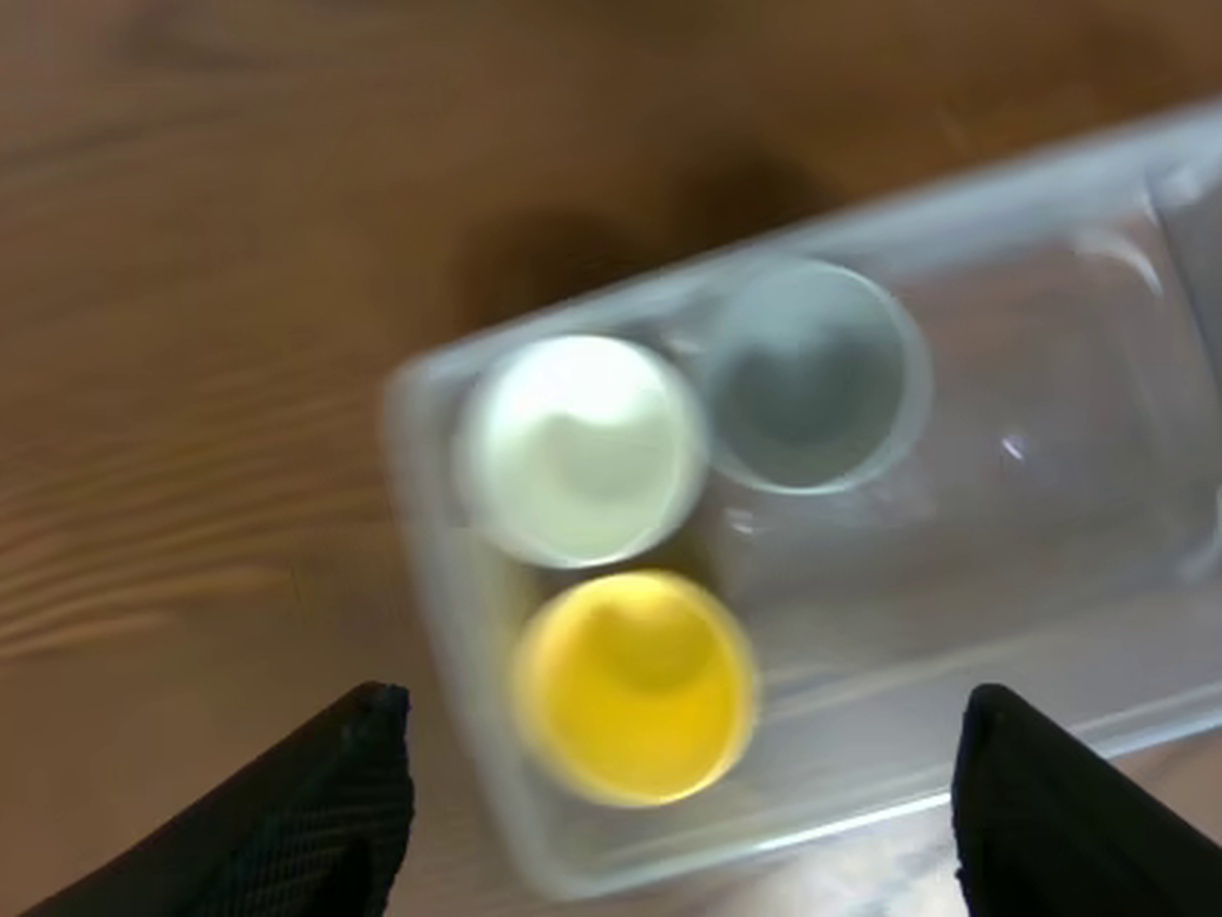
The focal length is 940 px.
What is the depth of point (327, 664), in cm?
41.8
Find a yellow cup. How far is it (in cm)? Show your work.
Position in the image: (632, 658)
Edges: (514, 689), (753, 689)
Size in the image = 753 - 514 = 239 px
Actual size ≈ 8.0 cm
Depth = focal length * actual size / size in the image = 940 * 8.0 / 239 = 31.5 cm
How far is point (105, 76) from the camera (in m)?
0.436
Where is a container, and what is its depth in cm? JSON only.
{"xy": [1157, 540], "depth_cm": 39.3}
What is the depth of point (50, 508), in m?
0.430
